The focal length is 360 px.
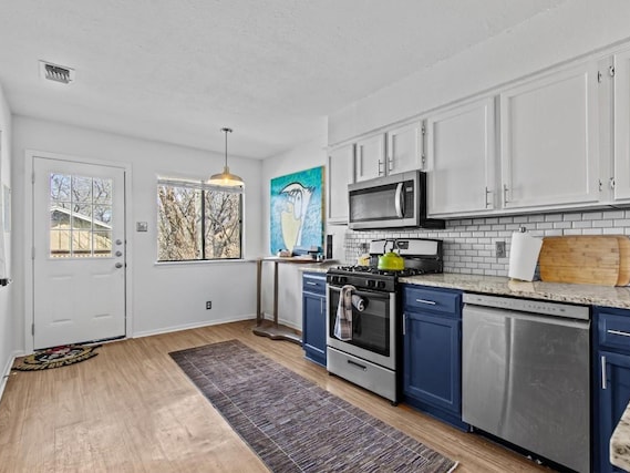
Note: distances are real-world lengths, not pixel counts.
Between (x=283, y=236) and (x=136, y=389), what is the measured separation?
2.63m

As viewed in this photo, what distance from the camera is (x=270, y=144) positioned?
4719 millimetres

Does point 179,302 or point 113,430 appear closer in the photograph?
point 113,430

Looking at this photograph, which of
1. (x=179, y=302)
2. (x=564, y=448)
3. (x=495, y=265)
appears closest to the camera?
(x=564, y=448)

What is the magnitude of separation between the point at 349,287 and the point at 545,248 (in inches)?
54.3

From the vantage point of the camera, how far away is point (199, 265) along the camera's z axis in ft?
16.2

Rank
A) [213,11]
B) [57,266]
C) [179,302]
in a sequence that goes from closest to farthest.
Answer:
[213,11]
[57,266]
[179,302]

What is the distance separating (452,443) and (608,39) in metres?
2.35

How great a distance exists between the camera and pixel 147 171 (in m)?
4.52

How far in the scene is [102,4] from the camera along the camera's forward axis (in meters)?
2.01

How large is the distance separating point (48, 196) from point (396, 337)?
3.84 meters

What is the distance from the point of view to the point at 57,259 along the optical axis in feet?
12.9

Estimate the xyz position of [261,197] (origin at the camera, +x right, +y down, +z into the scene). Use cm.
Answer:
(-81, -59, 554)

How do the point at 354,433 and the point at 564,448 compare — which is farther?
the point at 354,433

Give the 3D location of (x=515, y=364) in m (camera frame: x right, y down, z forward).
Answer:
(1.07, 0.68, 1.88)

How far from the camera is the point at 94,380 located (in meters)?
3.09

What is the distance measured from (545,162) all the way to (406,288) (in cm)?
115

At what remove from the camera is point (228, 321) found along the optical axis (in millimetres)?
5118

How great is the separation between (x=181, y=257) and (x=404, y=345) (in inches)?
140

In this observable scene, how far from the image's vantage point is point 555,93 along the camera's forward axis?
2.03 metres

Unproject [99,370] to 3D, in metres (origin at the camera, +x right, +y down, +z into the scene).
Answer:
(-1.94, 1.20, 3.31)

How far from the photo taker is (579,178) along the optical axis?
1937mm

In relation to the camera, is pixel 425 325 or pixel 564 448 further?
pixel 425 325
